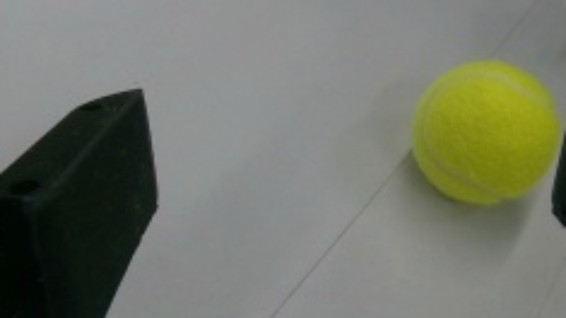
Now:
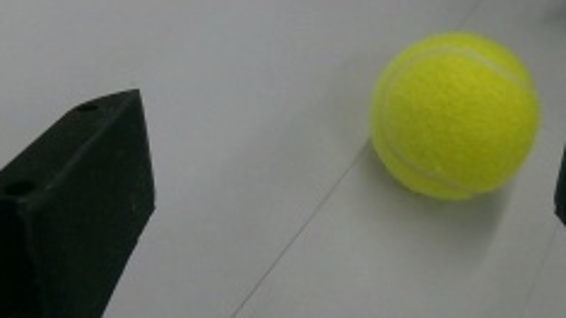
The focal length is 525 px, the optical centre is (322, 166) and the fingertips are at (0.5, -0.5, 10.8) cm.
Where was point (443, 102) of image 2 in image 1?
[477, 117]
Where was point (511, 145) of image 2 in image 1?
[535, 155]
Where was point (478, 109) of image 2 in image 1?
[507, 124]
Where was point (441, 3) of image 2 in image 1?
[474, 38]
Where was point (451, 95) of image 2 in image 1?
[484, 111]
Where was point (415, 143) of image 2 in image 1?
[452, 151]
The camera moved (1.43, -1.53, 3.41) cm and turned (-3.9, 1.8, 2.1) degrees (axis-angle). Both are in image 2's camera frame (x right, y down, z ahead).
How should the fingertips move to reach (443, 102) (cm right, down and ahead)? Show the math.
In image 1: (477, 117)
Lens distortion: small
Corrected for the turn = (477, 117) rotated by (3.9, -1.8, -2.1) degrees = (458, 76)
Shift in y = 76 - 102 = -26 px
Pixels from centre = 76 - 166 = -90 px
Depth = (focal length * move down - pixels from centre * move ahead) / shift = (525 * (-1.53) - (-90) * 3.41) / (-26) = (-803.25 - (-306.9)) / (-26) = -496.35 / (-26) = 19.1 cm
Right of the camera = (x - centre x) * depth / focal length = (443 - 322) * 19.1 / 525 = 4.4 cm
Down from the camera = (y - centre y) * depth / focal length = (102 - 166) * 19.1 / 525 = -2.3 cm
Offset = (right, down, depth) - fingertips = (4.4, -2.3, 19.1) - (0.5, -0.5, 10.8) = (3.9, -1.8, 8.3) cm
Would closing now pinch that exact spot? no
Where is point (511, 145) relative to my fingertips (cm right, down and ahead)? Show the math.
In image 1: (535, 155)
Lens distortion: small
Corrected for the turn = (535, 155) rotated by (3.9, -1.8, -2.1) degrees = (516, 112)
Shift in y = 112 - 145 = -33 px
Pixels from centre = 112 - 166 = -54 px
Depth = (focal length * move down - pixels from centre * move ahead) / shift = (525 * (-1.53) - (-54) * 3.41) / (-33) = (-803.25 - (-184.14)) / (-33) = -619.11 / (-33) = 18.8 cm
Right of the camera = (x - centre x) * depth / focal length = (511 - 322) * 18.8 / 525 = 6.8 cm
Down from the camera = (y - centre y) * depth / focal length = (145 - 166) * 18.8 / 525 = -0.8 cm
Offset = (right, down, depth) - fingertips = (6.8, -0.8, 18.8) - (0.5, -0.5, 10.8) = (6.3, -0.3, 8.0) cm
Would closing now pinch that exact spot? no
